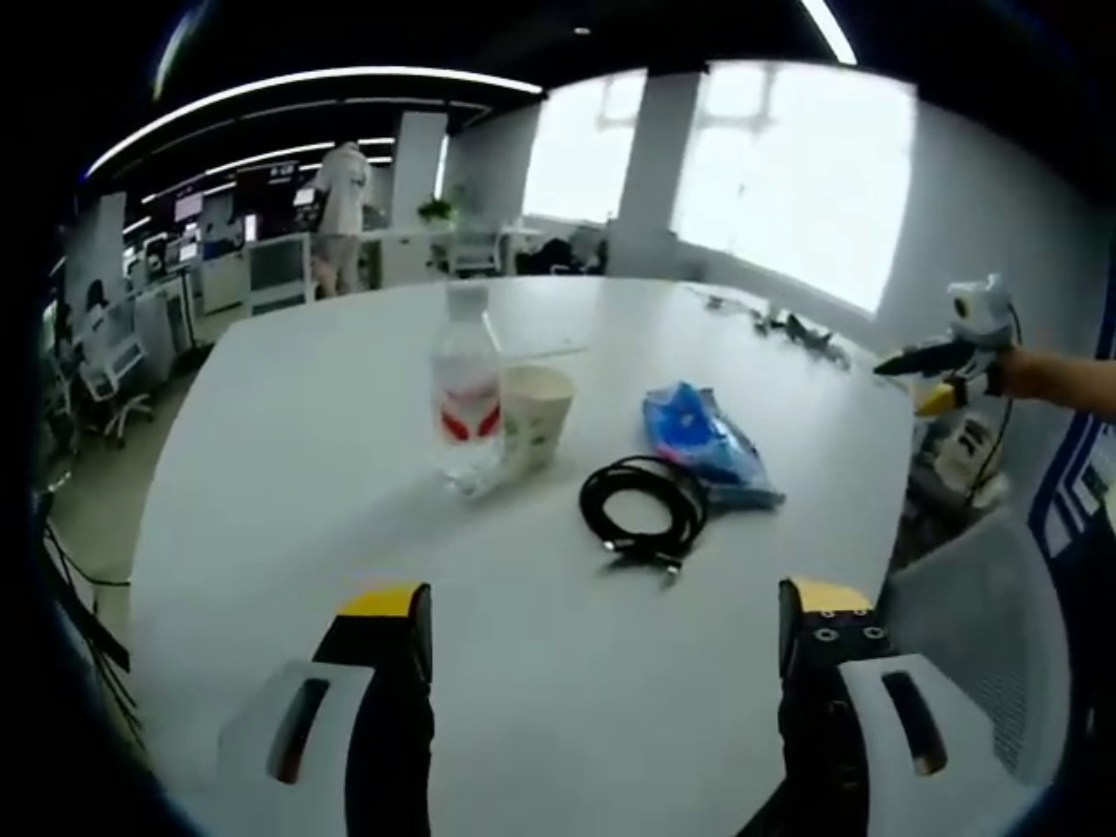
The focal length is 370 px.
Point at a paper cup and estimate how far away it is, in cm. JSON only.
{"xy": [544, 405], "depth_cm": 31.0}
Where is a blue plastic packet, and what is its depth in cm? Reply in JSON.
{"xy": [691, 435], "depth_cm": 38.8}
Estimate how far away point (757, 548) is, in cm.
30.7
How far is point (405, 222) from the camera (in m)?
4.107
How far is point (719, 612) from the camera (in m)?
0.246
